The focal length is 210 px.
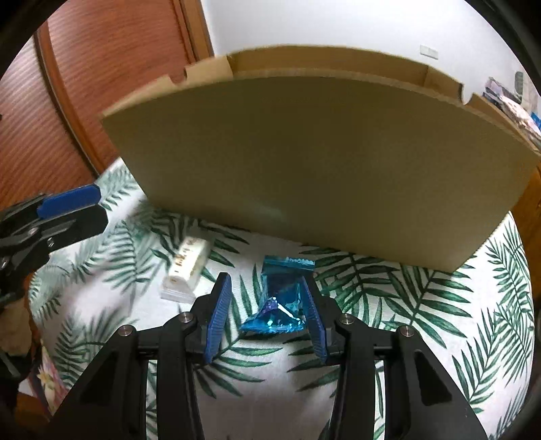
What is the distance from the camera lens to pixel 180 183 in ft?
0.501

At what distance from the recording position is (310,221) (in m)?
0.134

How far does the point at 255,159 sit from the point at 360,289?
110mm

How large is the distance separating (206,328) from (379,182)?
4.00 inches

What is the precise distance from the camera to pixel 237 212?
0.516 ft

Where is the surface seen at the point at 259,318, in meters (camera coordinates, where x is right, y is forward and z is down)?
(-0.003, 0.110, 0.053)

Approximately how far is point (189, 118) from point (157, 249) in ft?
0.427

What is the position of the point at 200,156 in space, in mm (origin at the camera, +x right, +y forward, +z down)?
(-39, 118, -41)

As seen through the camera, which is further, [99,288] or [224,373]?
[99,288]

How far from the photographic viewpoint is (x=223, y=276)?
115mm

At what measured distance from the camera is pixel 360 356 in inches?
2.20

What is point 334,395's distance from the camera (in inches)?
3.48

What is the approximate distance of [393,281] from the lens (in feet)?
0.419

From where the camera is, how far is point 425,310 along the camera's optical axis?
107 millimetres

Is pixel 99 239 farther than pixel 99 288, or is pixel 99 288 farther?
pixel 99 239

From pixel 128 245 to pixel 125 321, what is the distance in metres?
0.085

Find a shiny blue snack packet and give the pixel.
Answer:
(280,298)

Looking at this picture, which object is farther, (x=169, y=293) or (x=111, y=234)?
(x=111, y=234)
